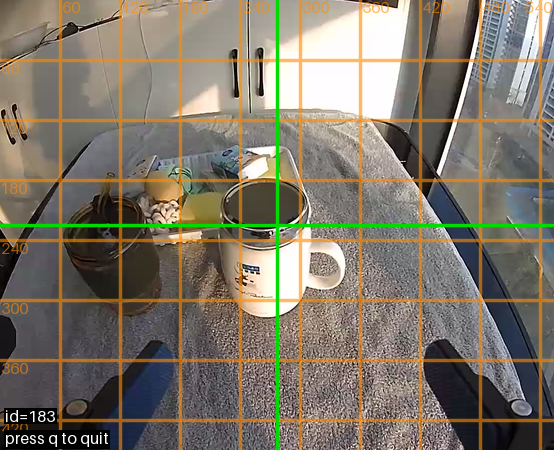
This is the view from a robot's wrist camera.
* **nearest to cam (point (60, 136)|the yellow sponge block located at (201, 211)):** The yellow sponge block located at (201, 211)
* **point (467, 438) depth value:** 6.1 centimeters
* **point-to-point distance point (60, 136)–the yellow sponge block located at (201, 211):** 71.8 centimeters
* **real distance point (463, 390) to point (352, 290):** 26.9 centimeters
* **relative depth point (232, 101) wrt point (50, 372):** 50.9 centimeters
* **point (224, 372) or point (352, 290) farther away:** Point (352, 290)
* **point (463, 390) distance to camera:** 6.9 centimeters
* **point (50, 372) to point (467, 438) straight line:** 38.2 centimeters
